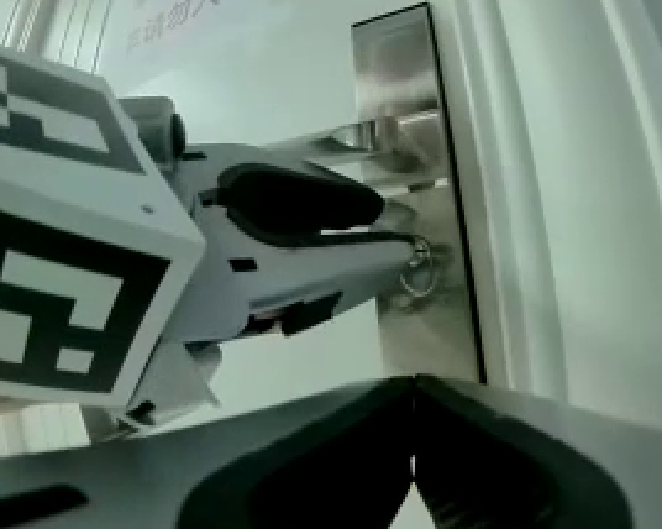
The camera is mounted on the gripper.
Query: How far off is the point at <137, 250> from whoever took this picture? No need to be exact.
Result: Estimated at 8 cm.
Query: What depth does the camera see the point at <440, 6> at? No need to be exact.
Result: The depth is 24 cm.
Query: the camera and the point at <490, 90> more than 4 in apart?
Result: yes
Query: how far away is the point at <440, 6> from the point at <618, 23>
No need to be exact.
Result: 14 cm
